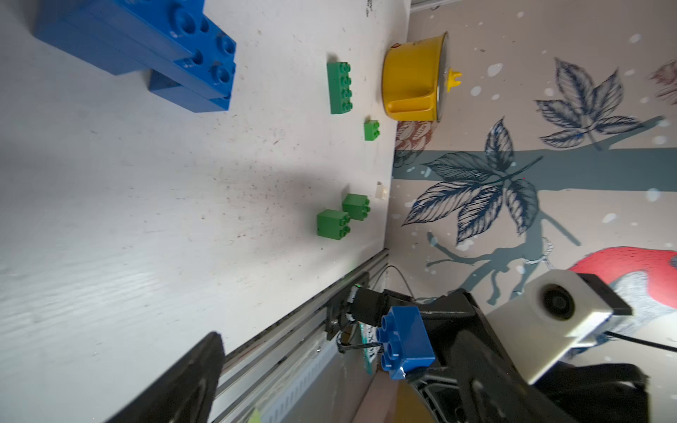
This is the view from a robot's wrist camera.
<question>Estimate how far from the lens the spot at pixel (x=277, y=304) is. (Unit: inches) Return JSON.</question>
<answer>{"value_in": 11.8}</answer>
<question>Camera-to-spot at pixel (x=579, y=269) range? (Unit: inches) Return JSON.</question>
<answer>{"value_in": 21.8}</answer>
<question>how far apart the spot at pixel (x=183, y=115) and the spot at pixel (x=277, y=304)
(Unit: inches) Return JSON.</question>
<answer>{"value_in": 8.7}</answer>
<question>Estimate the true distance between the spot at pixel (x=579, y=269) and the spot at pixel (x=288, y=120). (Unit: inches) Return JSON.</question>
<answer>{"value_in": 28.3}</answer>
